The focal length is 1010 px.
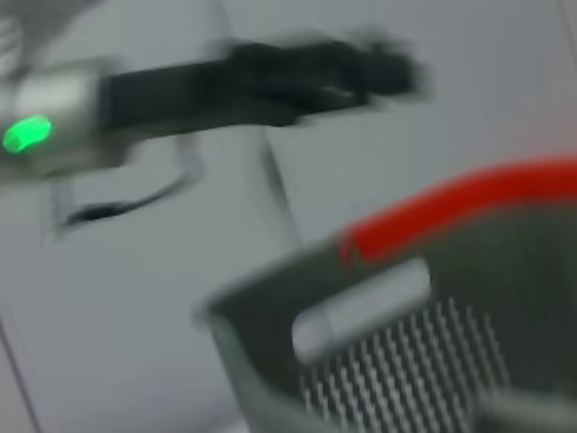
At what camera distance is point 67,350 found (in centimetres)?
95.5

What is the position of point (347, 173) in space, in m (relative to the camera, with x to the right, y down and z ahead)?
(0.052, -0.038, 0.895)

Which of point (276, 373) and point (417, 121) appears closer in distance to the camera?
point (276, 373)

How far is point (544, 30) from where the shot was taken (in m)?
0.648

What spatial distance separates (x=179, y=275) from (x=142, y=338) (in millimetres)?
70

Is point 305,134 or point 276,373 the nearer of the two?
point 276,373

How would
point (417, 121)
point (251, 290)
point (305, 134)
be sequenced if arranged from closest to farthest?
point (251, 290) < point (417, 121) < point (305, 134)

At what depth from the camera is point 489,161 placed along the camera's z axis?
73.8cm

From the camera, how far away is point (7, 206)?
924mm

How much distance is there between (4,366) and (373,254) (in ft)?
1.400

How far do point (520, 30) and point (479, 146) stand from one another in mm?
104

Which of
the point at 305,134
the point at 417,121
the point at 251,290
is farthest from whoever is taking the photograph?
the point at 305,134

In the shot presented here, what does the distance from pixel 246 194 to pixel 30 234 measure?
212 millimetres

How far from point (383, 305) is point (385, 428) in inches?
10.56

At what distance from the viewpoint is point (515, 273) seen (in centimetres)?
70.0

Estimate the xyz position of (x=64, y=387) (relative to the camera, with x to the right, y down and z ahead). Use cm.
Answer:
(-21.1, 16.1, 95.6)

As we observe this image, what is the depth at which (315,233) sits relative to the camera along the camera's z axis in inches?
38.51

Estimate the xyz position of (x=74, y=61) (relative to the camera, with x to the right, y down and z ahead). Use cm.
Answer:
(-20.0, -14.5, 93.3)

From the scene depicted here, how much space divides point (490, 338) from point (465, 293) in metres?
0.036

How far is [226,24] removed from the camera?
3.165 feet

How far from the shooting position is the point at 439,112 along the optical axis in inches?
29.98

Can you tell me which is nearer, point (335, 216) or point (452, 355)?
point (452, 355)

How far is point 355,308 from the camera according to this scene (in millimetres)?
985
